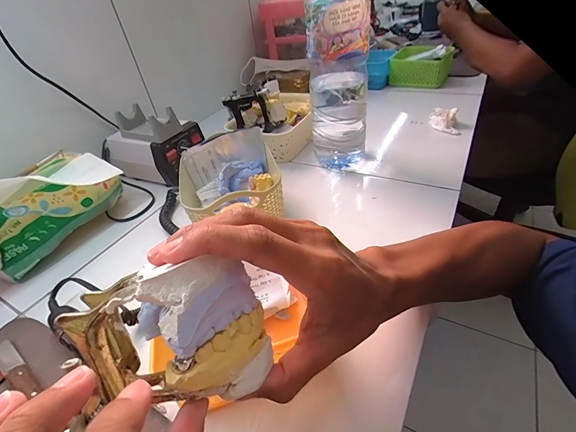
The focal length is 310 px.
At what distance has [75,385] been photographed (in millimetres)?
104

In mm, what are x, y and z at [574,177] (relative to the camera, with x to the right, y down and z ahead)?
(776, -105, 828)

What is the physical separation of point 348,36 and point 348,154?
7.13 inches

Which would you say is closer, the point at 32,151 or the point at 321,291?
the point at 321,291

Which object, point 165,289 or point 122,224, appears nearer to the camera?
point 165,289

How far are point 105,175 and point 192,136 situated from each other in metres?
0.15

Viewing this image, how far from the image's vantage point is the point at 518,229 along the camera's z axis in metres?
0.31

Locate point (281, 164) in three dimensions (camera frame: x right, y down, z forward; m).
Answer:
(-0.012, -0.090, 0.536)

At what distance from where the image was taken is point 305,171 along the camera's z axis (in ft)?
1.73

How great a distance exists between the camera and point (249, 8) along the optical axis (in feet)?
2.72

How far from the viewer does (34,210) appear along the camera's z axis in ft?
1.26

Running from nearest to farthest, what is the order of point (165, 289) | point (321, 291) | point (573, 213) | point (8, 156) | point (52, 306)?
point (165, 289) → point (321, 291) → point (52, 306) → point (8, 156) → point (573, 213)

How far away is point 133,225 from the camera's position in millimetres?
456

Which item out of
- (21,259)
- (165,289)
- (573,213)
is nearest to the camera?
(165,289)

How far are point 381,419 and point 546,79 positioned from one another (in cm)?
90.3

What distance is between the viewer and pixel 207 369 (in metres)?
0.14

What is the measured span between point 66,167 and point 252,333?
1.432ft

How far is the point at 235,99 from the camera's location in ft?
1.68

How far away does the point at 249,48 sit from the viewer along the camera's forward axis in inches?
35.30

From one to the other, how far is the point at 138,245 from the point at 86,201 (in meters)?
0.10

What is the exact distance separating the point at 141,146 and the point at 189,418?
0.44 metres

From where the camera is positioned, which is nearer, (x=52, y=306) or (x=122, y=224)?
(x=52, y=306)

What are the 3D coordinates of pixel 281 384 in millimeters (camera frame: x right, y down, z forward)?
(-4, 91, 164)
